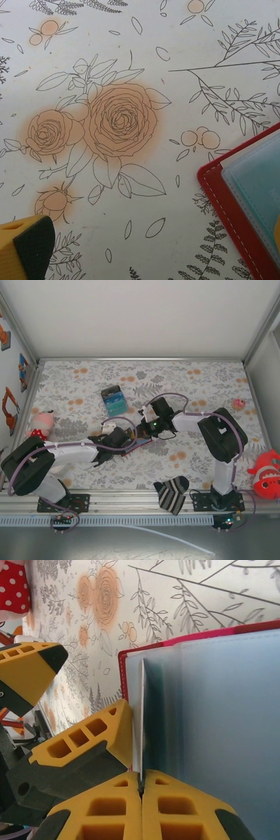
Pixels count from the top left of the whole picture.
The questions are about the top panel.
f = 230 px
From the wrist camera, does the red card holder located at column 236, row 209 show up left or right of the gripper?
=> That's right.
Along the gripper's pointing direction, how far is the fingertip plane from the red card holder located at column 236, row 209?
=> 0.012m more.
